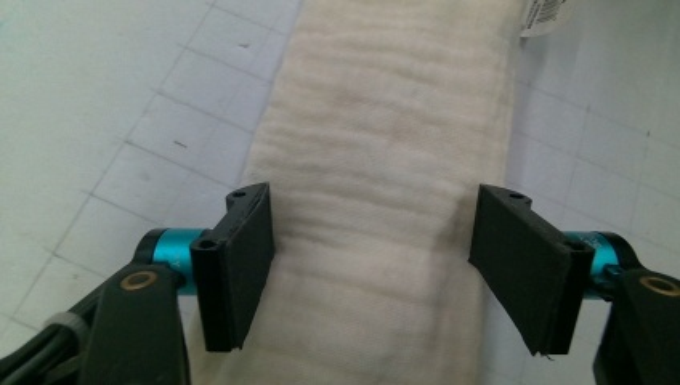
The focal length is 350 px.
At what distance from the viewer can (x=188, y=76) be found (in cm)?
11.9

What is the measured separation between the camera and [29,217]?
0.340ft

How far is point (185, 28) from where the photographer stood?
123 millimetres

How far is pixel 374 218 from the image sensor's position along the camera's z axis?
0.367 feet

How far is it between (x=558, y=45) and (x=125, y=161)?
0.16 m

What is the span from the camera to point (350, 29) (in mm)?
128

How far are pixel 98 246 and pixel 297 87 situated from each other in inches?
3.14

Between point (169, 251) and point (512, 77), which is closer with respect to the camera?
point (169, 251)

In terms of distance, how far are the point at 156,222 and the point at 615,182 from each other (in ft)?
0.51

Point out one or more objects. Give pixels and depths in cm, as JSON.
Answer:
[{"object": "cloth", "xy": [385, 161], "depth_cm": 11.6}]

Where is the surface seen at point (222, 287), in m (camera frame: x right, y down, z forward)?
(-0.022, 0.018, 0.064)

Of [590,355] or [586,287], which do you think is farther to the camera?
[590,355]

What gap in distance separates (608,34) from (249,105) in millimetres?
143

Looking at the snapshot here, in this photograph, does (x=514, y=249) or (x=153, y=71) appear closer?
(x=514, y=249)

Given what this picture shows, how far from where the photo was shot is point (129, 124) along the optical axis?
0.11m

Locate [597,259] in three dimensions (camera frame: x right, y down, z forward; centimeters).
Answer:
(5.3, 1.4, 7.0)

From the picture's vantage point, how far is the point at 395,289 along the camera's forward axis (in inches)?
4.22

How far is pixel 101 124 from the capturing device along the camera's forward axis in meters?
0.11
